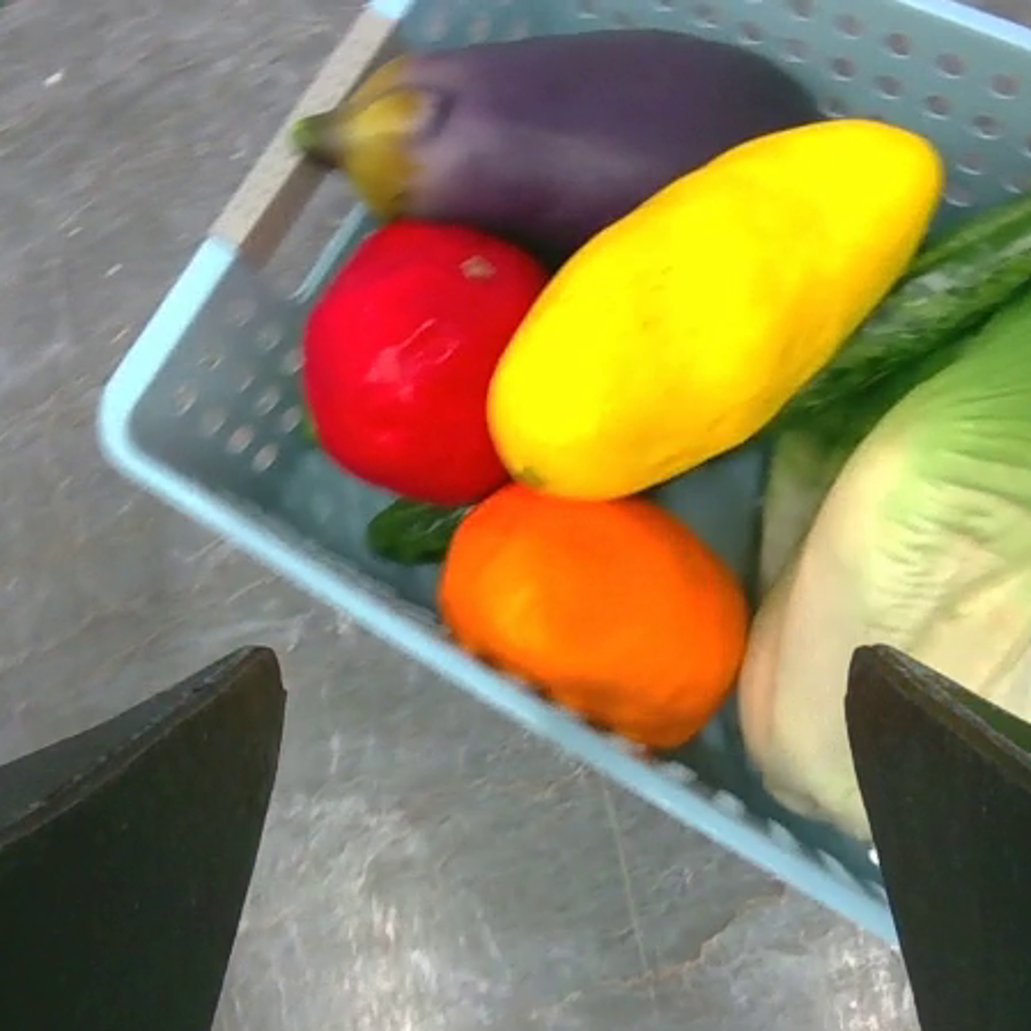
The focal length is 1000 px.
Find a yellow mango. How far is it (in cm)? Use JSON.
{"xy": [717, 292], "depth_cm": 20.8}
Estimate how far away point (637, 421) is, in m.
0.21
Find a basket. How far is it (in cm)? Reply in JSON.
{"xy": [1027, 109], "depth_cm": 25.9}
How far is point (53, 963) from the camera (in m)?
0.08
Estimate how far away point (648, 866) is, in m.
0.29
